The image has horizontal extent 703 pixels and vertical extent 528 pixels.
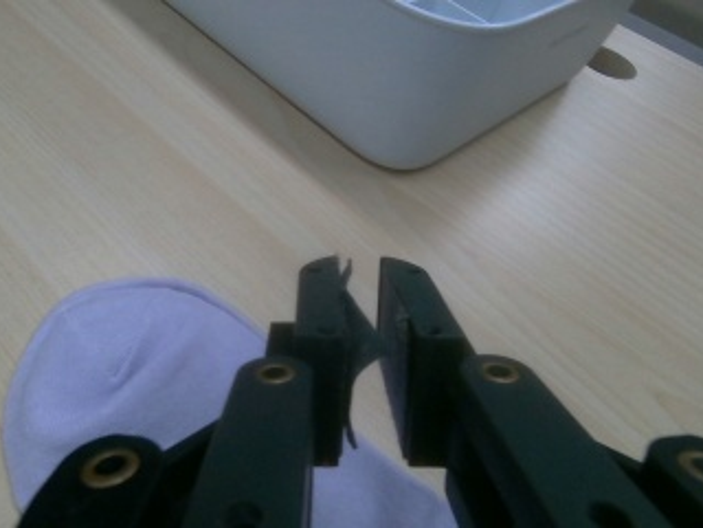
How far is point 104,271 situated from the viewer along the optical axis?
0.578 ft

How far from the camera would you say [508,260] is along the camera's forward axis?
0.228 m

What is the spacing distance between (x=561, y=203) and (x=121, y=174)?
22.1 centimetres

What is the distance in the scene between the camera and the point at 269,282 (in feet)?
0.626

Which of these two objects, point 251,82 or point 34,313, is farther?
point 251,82

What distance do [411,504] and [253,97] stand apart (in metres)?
0.211

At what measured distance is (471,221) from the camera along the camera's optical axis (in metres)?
0.239

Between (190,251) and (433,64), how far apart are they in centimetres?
12.2

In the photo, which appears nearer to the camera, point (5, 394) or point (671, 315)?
point (5, 394)

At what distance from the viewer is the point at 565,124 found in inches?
12.20

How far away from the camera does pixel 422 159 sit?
237mm

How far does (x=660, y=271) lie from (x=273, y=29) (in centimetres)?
22.6

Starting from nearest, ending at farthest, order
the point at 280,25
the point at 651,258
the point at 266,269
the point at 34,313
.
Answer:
the point at 34,313
the point at 266,269
the point at 280,25
the point at 651,258

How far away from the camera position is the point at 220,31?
0.266 meters

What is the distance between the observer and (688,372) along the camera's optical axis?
21.4 cm

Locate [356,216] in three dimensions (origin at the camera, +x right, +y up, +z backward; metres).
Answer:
(0.002, 0.022, -0.223)

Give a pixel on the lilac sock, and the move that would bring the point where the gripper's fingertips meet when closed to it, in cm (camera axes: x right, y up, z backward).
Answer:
(126, 372), offset (-7.0, -2.7, -3.0)

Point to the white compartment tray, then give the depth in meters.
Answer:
[420, 89], 0.199 meters

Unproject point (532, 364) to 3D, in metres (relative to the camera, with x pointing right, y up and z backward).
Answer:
(0.072, -0.040, -0.197)
